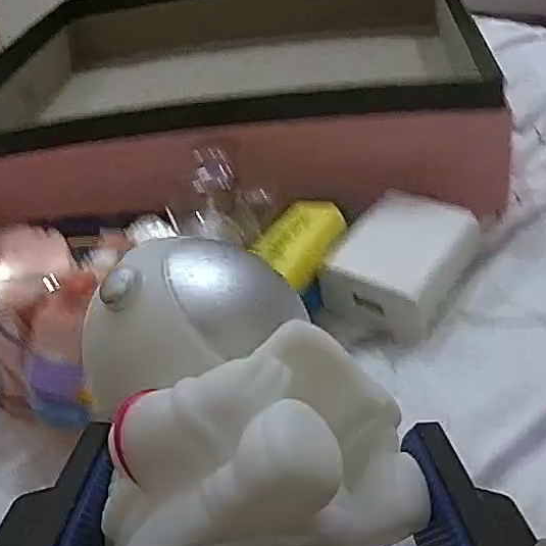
Question: Sliding the white astronaut toy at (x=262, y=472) straight sideways in the image until it meets the white charger block at (x=393, y=268), which direction would it travel: right or left?
Answer: right

Question: If you rotated this photo by 180 degrees, would the white astronaut toy be the lower of the two, compared with the white charger block at (x=393, y=268)?
Answer: no

Question: For which would a laser rangefinder at the camera measure a shorter light flight time: the white astronaut toy or the white charger block at (x=393, y=268)?
Answer: the white astronaut toy

Question: Which is nearer to bumping into the bottom border of the picture: the white charger block at (x=393, y=268) or the white astronaut toy?
Answer: the white astronaut toy

Question: If the image is turned a quarter turn clockwise, does the white charger block at (x=393, y=268) end up lower or higher than the white astronaut toy?
Answer: lower

